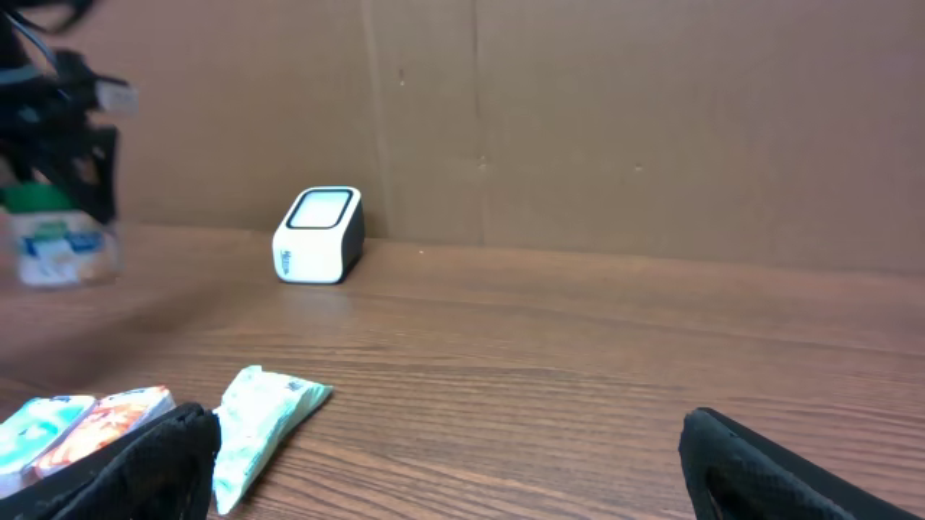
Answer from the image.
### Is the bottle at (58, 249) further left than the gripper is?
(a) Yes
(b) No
(a) Yes

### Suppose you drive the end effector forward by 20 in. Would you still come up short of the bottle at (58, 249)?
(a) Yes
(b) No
(b) No

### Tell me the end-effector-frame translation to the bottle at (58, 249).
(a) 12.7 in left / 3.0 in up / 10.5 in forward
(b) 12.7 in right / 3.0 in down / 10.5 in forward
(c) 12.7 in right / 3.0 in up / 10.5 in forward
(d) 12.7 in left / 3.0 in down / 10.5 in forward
(d) 12.7 in left / 3.0 in down / 10.5 in forward

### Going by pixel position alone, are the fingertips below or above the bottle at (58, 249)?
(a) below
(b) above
(a) below

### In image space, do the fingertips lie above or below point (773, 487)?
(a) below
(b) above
(b) above

